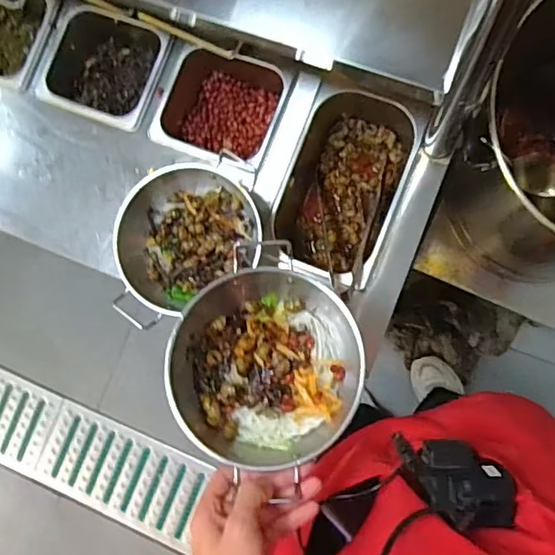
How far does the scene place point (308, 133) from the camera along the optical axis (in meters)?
0.746

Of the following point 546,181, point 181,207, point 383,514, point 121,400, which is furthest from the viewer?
point 121,400

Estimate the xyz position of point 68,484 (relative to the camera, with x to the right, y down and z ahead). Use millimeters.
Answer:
(-584, 578, 1570)

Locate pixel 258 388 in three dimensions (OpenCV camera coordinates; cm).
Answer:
(-1.8, 11.0, 54.8)

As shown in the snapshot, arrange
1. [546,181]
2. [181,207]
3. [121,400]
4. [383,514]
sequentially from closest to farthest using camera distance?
[383,514] → [181,207] → [546,181] → [121,400]

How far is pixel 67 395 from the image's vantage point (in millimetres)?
1580

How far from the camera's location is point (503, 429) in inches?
24.95

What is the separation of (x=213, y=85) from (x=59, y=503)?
1.309m

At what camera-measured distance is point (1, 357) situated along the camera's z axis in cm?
163.7

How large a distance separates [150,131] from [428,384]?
0.921 m

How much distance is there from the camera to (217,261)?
700mm

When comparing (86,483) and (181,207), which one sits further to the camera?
(86,483)

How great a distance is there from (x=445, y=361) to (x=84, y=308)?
981 millimetres

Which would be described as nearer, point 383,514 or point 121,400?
point 383,514

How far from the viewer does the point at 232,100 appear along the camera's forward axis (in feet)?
2.708

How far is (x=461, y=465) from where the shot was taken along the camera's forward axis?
501mm

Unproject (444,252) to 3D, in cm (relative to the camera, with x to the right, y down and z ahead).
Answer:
(33.4, -5.1, 109.1)

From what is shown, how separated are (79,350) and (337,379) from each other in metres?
1.185

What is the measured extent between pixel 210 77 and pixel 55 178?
27.3cm

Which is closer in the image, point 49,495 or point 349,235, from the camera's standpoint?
point 349,235

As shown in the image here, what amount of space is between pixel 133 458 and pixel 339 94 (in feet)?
3.929

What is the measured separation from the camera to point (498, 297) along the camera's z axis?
1.083 metres

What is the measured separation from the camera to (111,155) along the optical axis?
2.568 feet
